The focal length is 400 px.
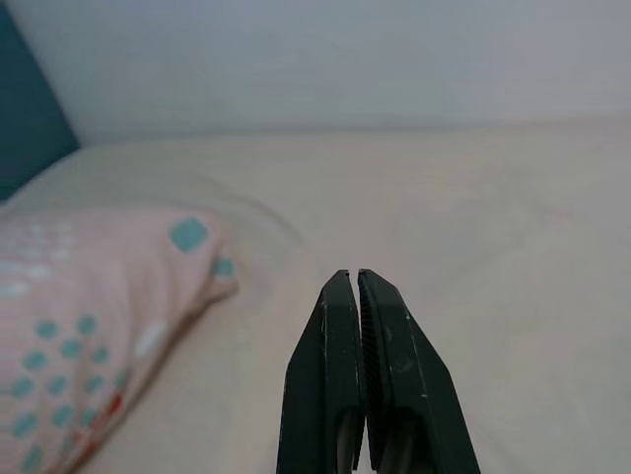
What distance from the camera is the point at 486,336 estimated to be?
38.4 centimetres

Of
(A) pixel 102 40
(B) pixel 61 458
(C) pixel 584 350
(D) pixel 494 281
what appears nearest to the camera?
(B) pixel 61 458

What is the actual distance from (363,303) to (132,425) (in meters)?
0.34

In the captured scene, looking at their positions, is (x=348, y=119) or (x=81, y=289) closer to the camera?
(x=81, y=289)

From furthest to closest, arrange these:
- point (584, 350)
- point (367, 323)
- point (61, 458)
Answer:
point (584, 350), point (61, 458), point (367, 323)

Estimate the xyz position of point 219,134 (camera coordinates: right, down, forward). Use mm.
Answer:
(-218, -219, 892)

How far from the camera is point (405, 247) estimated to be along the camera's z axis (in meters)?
0.51

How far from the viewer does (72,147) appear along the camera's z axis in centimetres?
93.2

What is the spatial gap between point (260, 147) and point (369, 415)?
777mm

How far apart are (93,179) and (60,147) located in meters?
0.17

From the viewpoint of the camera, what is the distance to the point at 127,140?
94.5 centimetres

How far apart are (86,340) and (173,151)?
60.4cm

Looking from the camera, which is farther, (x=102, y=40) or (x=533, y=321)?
(x=102, y=40)

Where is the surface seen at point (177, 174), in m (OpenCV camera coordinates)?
(-0.267, -0.113, 0.768)

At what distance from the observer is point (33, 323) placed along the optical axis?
30.0 centimetres

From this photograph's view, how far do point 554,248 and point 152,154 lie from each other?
76.5 centimetres

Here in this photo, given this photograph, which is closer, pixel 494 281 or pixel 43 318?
pixel 43 318

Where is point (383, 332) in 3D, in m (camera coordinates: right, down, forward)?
(0.013, 0.020, 0.080)

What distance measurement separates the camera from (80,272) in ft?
1.13

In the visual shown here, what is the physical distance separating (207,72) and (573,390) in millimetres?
805

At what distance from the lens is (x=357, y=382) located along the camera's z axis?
69mm

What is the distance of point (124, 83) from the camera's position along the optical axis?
867 mm

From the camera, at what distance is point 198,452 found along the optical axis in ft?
1.07
